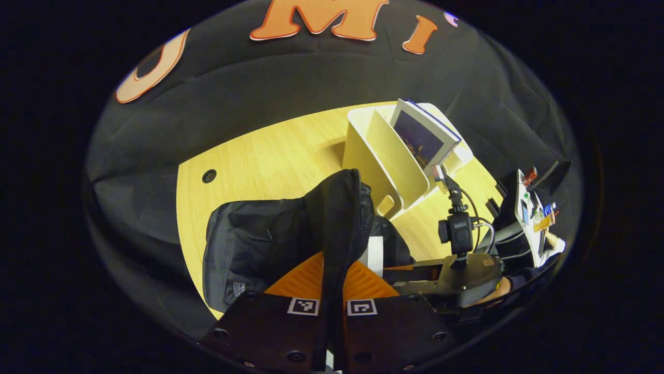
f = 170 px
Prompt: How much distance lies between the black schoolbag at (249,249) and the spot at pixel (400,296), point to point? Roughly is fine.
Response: 29 centimetres

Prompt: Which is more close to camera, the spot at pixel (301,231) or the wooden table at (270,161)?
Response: the spot at pixel (301,231)

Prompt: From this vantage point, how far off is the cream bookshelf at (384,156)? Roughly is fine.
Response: 39 centimetres

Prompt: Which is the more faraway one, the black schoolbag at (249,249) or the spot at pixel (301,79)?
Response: the spot at pixel (301,79)

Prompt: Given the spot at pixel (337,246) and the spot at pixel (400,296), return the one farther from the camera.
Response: the spot at pixel (337,246)

